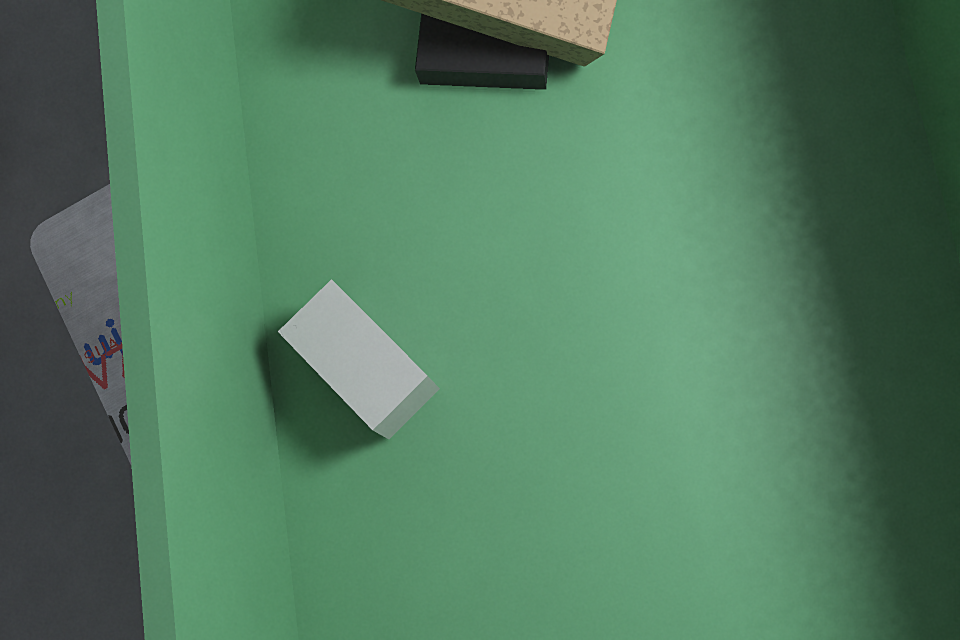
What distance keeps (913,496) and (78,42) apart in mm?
544

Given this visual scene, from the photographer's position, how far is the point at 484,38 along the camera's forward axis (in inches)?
24.16

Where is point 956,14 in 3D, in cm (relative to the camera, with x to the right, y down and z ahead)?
(22.9, -14.7, 52.7)

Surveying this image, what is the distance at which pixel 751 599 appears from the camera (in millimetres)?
554

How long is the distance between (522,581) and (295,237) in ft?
0.75

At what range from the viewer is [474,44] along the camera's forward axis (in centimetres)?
61.3

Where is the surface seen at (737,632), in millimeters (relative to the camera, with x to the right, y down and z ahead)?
(130, 157, 551)

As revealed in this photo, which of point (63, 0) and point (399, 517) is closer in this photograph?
point (399, 517)

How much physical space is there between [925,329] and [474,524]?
0.844 ft

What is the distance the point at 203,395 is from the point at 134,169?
0.343 ft

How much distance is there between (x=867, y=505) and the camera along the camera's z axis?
557 mm

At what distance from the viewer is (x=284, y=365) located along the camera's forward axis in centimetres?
60.7

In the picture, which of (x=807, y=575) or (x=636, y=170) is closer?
(x=807, y=575)

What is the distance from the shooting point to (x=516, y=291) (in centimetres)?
60.2

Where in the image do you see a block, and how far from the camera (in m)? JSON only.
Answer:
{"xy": [358, 360], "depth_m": 0.558}

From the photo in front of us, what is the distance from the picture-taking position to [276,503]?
57.7 cm

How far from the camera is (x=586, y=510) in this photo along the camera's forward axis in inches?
22.53
